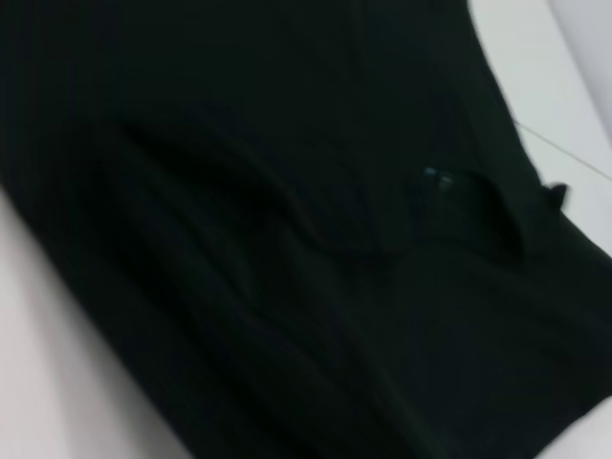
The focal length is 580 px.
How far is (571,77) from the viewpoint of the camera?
0.856 m

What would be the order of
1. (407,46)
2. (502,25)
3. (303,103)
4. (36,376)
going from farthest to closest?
1. (502,25)
2. (407,46)
3. (303,103)
4. (36,376)

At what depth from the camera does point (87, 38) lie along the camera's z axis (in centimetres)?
24.4

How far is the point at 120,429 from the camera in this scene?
0.190 meters

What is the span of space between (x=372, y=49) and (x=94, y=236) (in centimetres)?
28.2

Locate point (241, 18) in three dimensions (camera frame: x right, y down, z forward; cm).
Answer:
(-3.3, -12.0, 32.8)

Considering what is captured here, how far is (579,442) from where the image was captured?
41.2 cm

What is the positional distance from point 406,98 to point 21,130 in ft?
0.967

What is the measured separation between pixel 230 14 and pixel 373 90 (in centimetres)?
12.3

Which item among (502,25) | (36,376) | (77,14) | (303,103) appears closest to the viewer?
(36,376)

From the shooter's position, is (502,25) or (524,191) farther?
(502,25)

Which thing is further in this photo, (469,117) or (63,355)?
(469,117)

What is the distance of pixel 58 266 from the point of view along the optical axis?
197 mm

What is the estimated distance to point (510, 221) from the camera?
0.454 m

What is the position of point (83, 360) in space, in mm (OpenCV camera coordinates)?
(-70, 41, 191)

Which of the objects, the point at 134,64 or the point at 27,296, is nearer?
the point at 27,296

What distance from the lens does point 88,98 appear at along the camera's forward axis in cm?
23.2

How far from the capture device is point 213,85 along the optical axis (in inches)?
11.45

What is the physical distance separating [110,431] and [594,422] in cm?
38.8

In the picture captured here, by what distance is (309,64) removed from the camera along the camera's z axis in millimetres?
360

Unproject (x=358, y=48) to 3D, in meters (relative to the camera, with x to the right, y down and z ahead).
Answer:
(0.041, -0.129, 0.410)

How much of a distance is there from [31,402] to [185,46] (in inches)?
7.16
